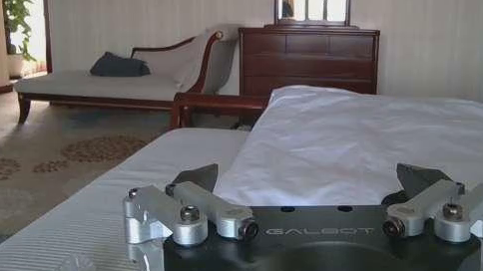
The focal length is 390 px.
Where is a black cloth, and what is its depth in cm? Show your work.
Pixel: (111, 66)
Edges: (94, 64), (146, 64)
Apparent size = 146 − 94 = 52 px
Actual size ≈ 45.3 cm
Depth = focal length × actual size ÷ apparent size = 390 × 45.3 ÷ 52 = 339.8 cm
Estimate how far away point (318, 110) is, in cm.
139.9
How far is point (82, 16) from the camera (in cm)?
393.9
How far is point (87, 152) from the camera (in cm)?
269.4
